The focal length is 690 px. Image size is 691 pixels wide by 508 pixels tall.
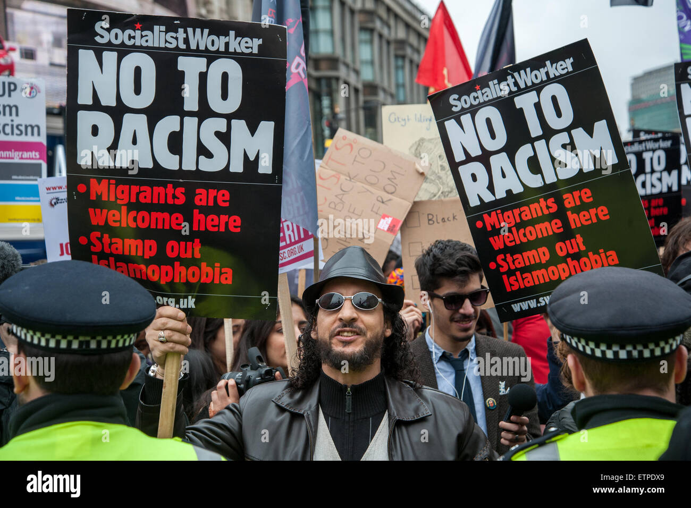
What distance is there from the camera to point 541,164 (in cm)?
360

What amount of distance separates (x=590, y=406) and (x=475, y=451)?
0.81 metres

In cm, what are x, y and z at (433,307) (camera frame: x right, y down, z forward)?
(51, 31, 399)

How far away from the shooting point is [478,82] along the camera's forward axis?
3721 millimetres

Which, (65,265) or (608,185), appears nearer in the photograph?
(65,265)

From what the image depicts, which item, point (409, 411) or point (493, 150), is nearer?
point (409, 411)

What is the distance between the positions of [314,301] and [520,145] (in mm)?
1428

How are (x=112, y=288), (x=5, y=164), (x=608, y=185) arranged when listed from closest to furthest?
(x=112, y=288) → (x=608, y=185) → (x=5, y=164)

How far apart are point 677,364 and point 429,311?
225cm

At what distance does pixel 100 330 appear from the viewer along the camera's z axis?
189 cm

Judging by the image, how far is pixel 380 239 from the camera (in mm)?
5051

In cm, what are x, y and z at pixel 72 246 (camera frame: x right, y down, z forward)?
(-119, -3, 300)

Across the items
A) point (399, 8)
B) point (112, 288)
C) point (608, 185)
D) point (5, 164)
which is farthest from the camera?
point (399, 8)

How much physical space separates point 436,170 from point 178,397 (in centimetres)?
392

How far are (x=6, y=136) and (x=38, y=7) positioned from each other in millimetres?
14795

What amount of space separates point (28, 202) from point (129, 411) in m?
3.52

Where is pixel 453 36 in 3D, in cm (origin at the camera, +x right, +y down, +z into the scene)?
(124, -251, 794)

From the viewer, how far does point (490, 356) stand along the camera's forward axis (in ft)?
12.8

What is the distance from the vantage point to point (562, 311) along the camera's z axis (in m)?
2.06

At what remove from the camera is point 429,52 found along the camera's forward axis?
7977 mm

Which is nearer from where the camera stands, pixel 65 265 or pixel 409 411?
pixel 65 265

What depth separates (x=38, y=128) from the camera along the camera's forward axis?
611cm

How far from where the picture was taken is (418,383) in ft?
9.95
